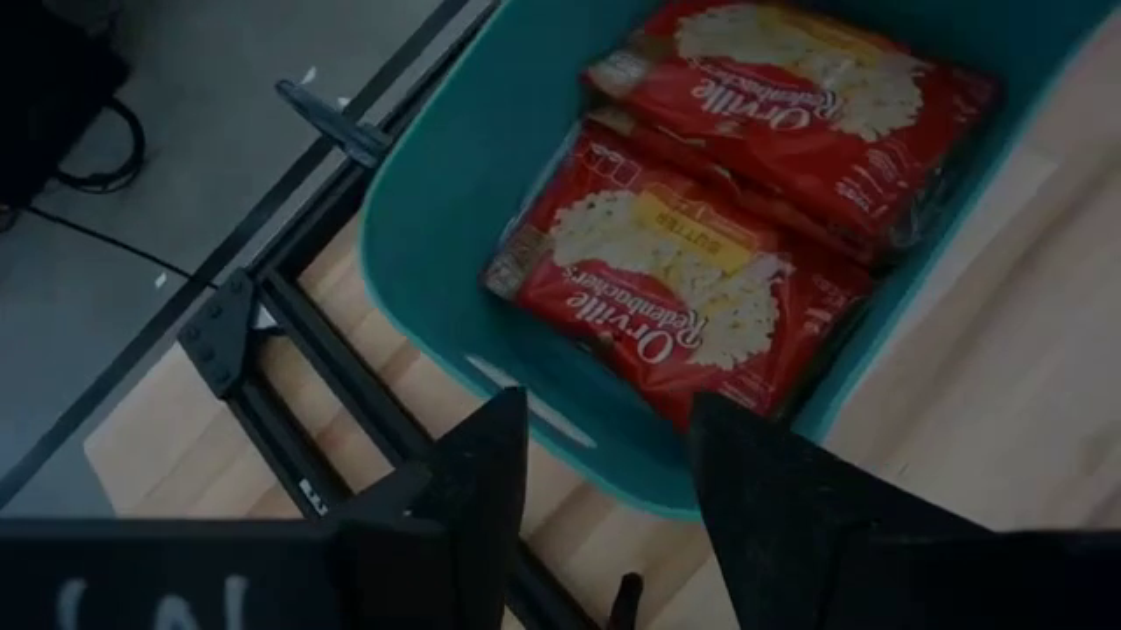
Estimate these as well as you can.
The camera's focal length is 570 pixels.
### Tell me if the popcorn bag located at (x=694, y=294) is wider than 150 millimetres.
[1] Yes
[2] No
[2] No

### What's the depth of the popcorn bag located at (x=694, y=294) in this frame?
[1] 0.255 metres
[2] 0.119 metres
[1] 0.255 metres

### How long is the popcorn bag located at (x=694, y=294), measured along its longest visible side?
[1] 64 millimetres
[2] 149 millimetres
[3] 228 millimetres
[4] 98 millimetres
[2] 149 millimetres

